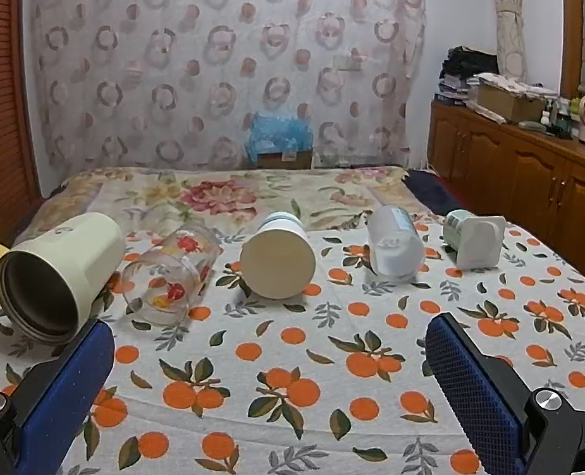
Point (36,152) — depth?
around 194 cm
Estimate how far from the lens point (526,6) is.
around 169 cm
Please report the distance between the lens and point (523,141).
around 151 cm
